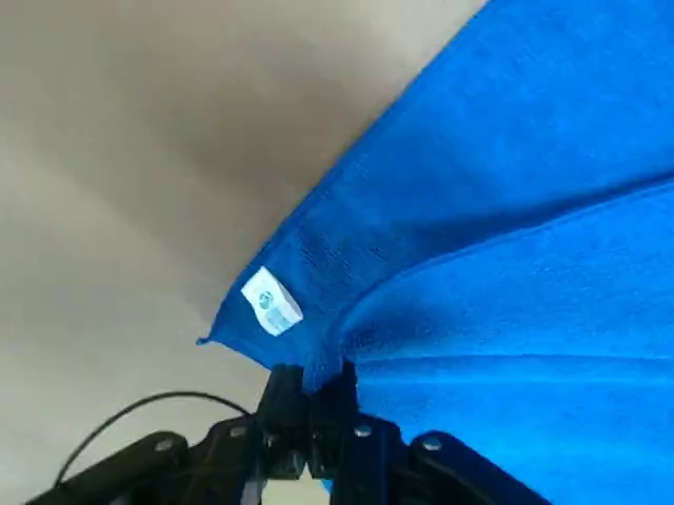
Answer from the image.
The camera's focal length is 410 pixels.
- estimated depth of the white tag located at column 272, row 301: 22.0 centimetres
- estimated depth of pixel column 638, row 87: 15.8 centimetres
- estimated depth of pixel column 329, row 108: 17.7 centimetres
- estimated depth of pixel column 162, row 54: 17.4 centimetres
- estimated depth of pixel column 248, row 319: 22.8 centimetres
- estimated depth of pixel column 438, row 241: 19.7 centimetres
